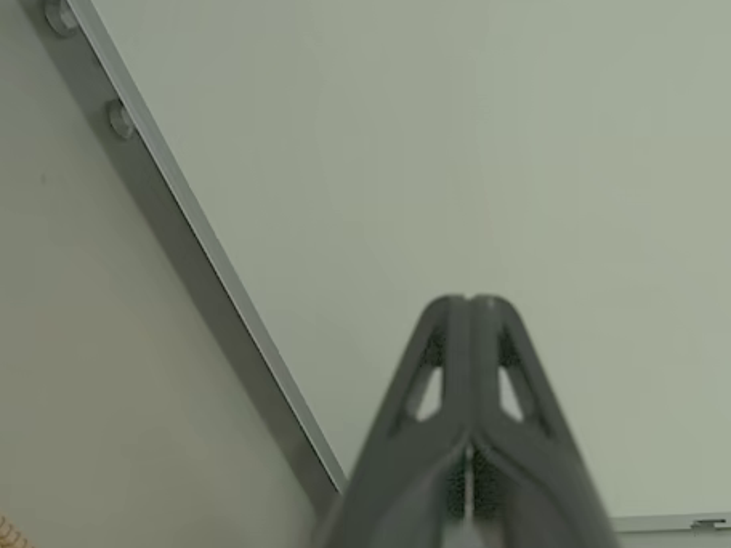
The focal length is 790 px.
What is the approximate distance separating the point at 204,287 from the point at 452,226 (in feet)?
1.011

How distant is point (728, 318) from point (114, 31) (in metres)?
0.574

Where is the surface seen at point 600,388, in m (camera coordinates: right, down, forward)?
(0.230, 0.111, 0.741)

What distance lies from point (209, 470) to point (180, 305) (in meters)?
0.172

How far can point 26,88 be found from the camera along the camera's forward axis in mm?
678

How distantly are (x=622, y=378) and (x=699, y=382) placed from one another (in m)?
0.071

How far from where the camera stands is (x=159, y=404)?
76.4cm

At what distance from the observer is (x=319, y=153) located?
67.1 cm

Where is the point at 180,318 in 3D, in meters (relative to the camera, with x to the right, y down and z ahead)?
(-0.185, 0.044, 0.816)

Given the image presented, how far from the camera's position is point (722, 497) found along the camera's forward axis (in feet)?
2.563

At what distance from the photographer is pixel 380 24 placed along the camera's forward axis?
0.593 meters

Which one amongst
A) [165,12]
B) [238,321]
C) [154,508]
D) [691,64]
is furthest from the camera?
[238,321]

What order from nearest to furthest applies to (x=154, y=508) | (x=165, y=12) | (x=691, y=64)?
1. (x=691, y=64)
2. (x=165, y=12)
3. (x=154, y=508)

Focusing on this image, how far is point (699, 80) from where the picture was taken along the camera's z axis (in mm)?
548

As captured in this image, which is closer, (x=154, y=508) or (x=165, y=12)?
(x=165, y=12)

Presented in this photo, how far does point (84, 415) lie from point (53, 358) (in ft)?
0.187

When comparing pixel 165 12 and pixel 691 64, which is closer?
pixel 691 64

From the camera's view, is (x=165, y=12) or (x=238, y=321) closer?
(x=165, y=12)

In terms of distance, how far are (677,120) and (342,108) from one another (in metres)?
0.265

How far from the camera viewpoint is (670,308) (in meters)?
0.666

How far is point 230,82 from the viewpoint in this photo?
0.655 m

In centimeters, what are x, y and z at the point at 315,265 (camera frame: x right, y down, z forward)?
(-4.5, -0.9, 74.1)

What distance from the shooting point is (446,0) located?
56.8 centimetres
